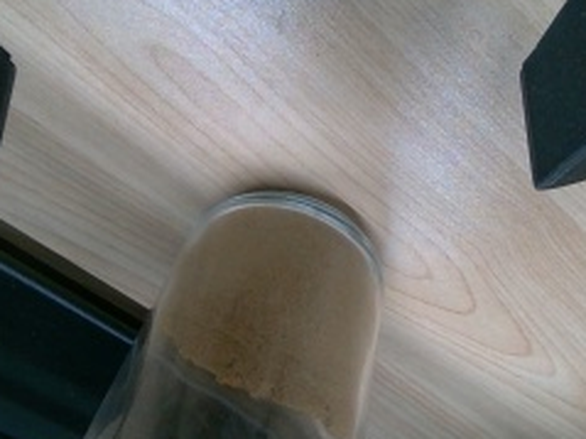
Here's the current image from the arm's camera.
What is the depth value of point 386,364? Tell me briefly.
Estimated at 0.177 m.
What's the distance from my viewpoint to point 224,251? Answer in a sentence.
The depth is 0.115 m.
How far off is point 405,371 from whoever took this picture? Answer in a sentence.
The depth is 0.178 m.
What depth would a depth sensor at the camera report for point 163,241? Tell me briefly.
0.156 m from the camera.
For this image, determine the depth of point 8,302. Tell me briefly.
About 0.177 m.
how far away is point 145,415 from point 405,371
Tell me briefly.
0.110 m
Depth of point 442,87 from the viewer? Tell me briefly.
Roughly 0.102 m from the viewpoint.
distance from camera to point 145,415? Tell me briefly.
0.090 m, roughly.
